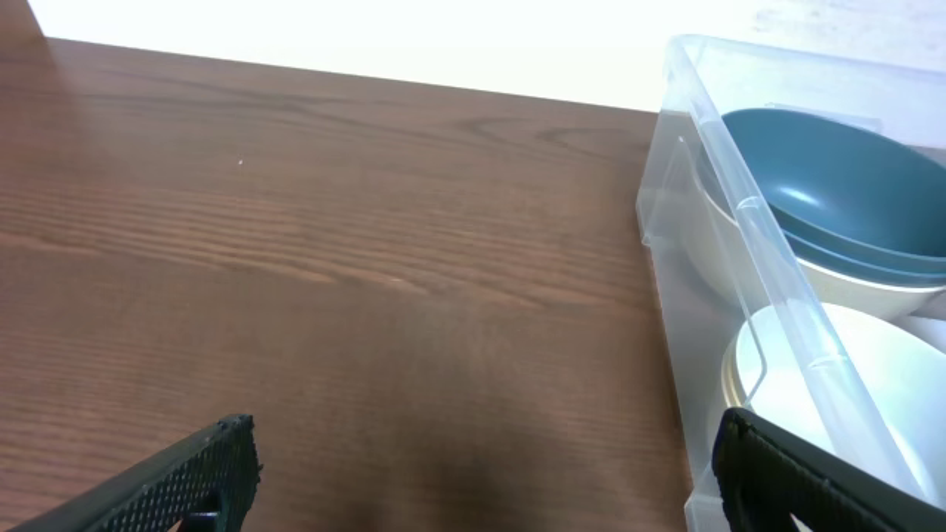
Give me the fingertip distance to the blue bowl near x=852, y=189.
1: 397 millimetres
2: 1144 millimetres
3: 674 millimetres
4: 234 millimetres
1: 397 millimetres
Given the gripper's current pointing direction, how far ahead of the fingertips is the container near x=730, y=76?
1: 553 millimetres
2: 184 millimetres
3: 106 millimetres
4: 319 millimetres
4: 319 millimetres
I need to point straight at the container near x=730, y=76. How much left/right, how much up/down?
1: left 194 millimetres and up 43 millimetres
2: right 194 millimetres and up 43 millimetres
3: left 194 millimetres and down 43 millimetres
4: right 194 millimetres and down 43 millimetres
2: right 194 millimetres and up 43 millimetres
